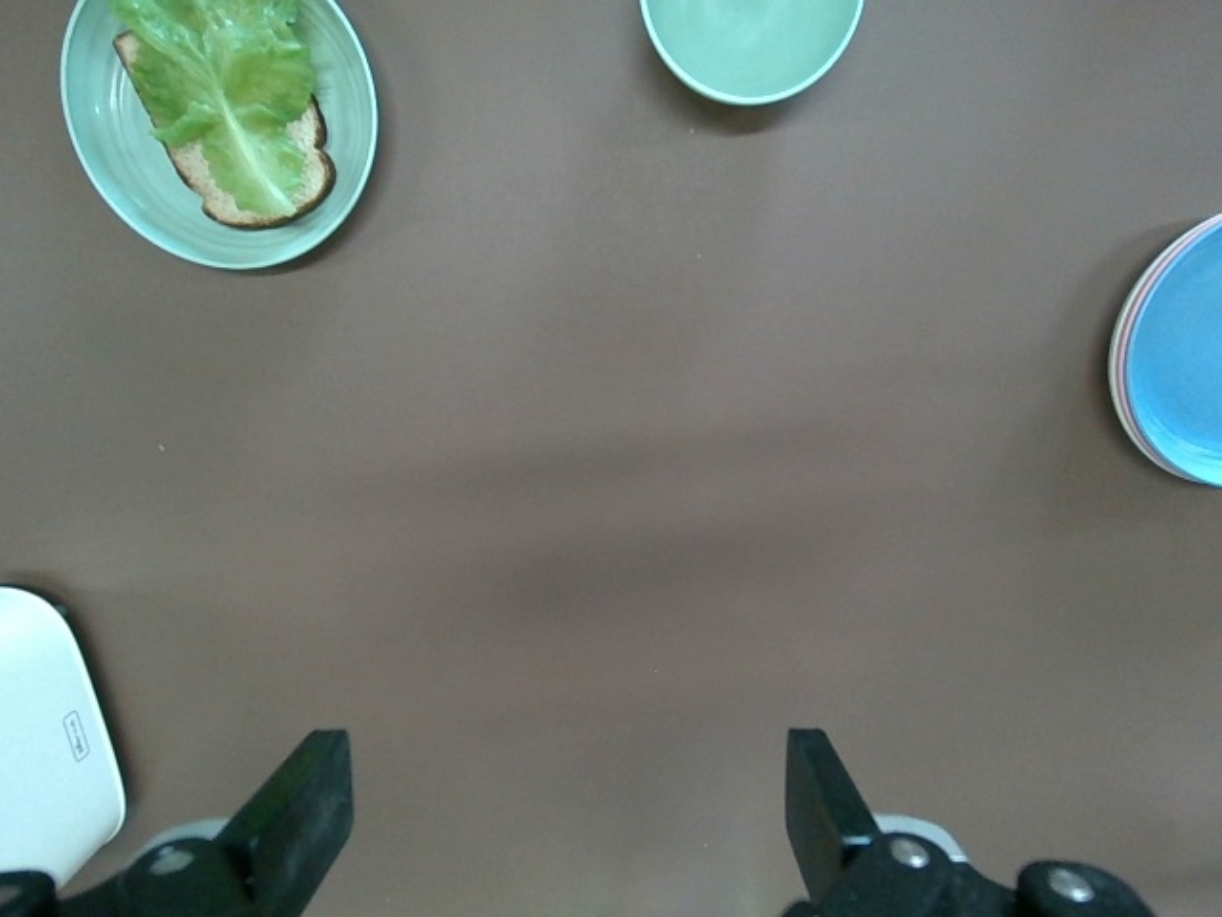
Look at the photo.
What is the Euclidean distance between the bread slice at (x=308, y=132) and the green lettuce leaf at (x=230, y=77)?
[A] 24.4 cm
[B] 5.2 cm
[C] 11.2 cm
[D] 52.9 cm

B

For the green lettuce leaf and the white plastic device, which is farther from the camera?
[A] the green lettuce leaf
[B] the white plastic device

B

